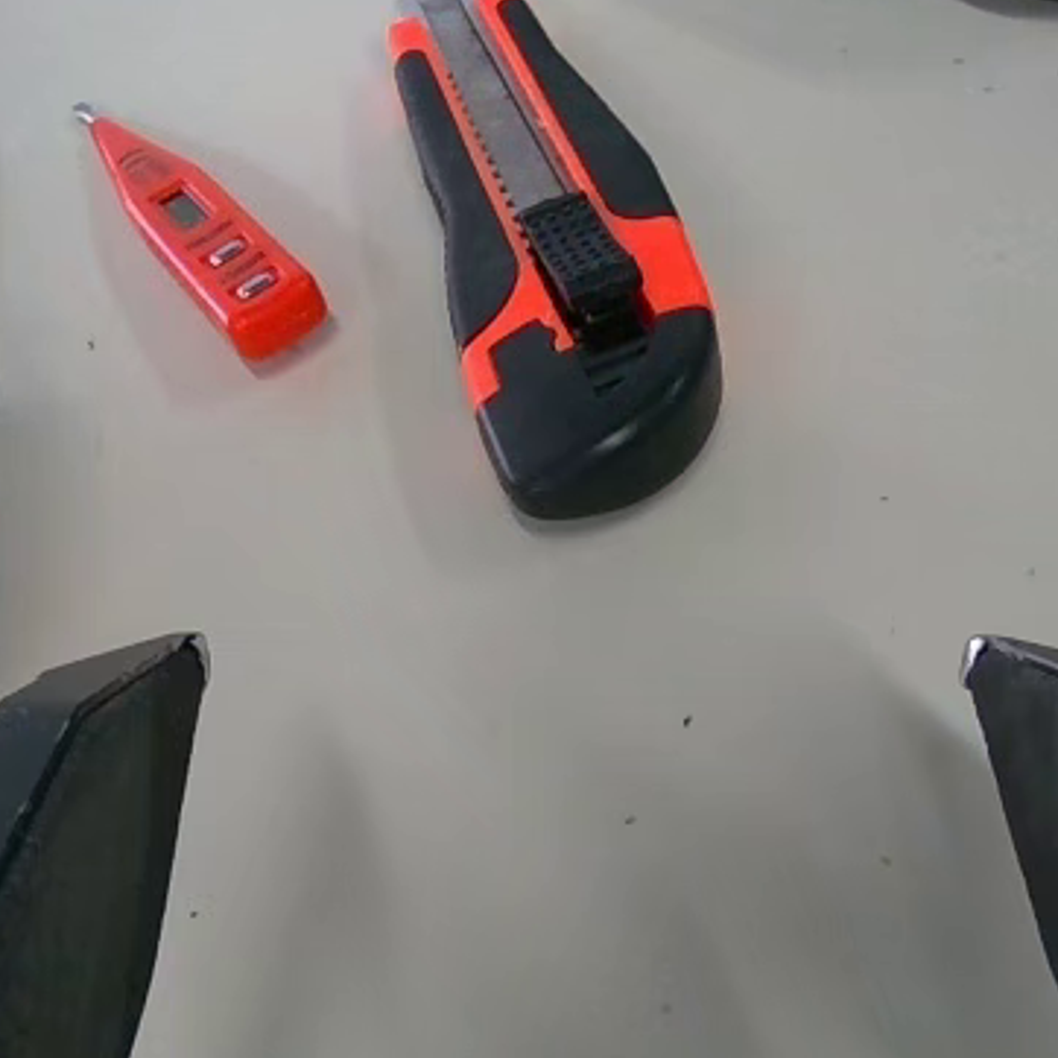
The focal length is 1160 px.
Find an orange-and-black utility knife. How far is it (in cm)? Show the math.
Position in the image: (577, 299)
Opposite edges: (446, 262), (670, 206)
Span in pixels = √((670 - 446)² + (262 - 206)²) = 231 px
True span ≈ 3.2 cm
Distance = focal length · true span / span in pixels = 1160 · 3.2 / 231 = 16.1 cm
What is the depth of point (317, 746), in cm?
13.4
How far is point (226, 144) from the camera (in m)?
0.203
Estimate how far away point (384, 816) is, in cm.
12.7
